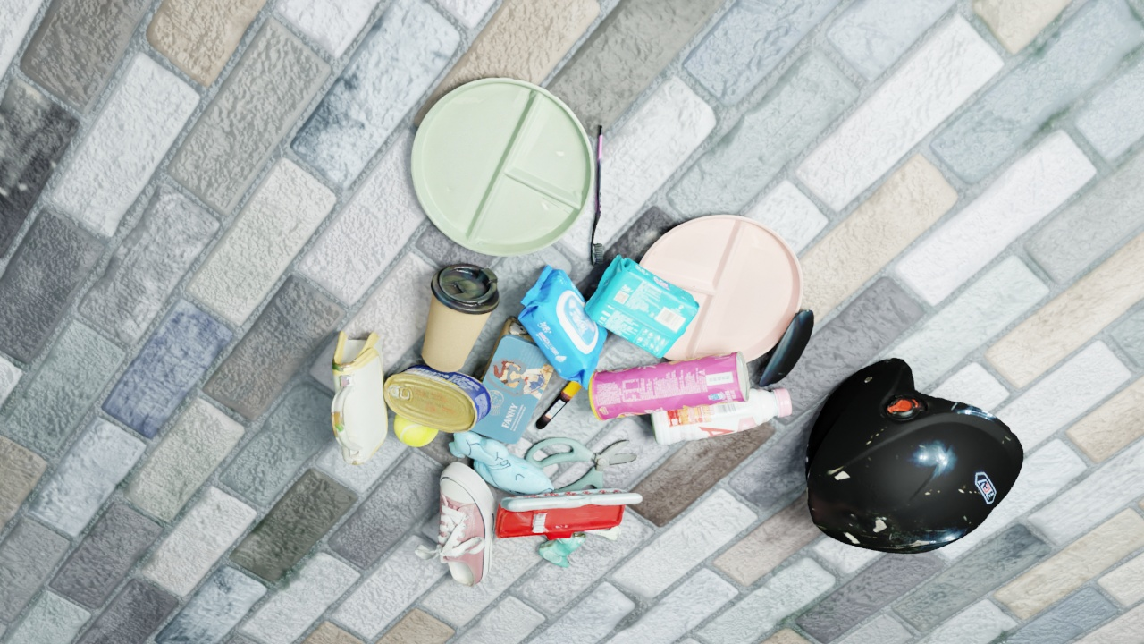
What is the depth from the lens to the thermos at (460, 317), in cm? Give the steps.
Opposite edges: (467, 263), (452, 371)
Real size across the line of sight: about 14.7 cm
Size in the image = sqrt((467 - 452)^2 + (371 - 263)^2) = 109 px
Focal length: about 820 px
Depth = focal length * real size / size in the image = 820 * 14.7 / 109 = 110.6 cm
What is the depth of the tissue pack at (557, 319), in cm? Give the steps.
Opposite edges: (547, 265), (587, 387)
Real size across the line of sight: about 17.1 cm
Size in the image = sqrt((587 - 547)^2 + (387 - 265)^2) = 128 px
Depth = focal length * real size / size in the image = 820 * 17.1 / 128 = 109.5 cm
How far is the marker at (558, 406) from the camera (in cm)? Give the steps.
Opposite edges: (577, 382), (536, 428)
Real size across the line of sight: about 9.0 cm
Size in the image = sqrt((577 - 536)^2 + (428 - 382)^2) = 62 px
Depth = focal length * real size / size in the image = 820 * 9.0 / 62 = 119.0 cm
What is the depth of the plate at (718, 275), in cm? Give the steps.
Opposite edges: (640, 265), (800, 265)
Real size across the line of sight: about 21.6 cm
Size in the image = 800 - 640 = 160 px
Depth = focal length * real size / size in the image = 820 * 21.6 / 160 = 110.7 cm
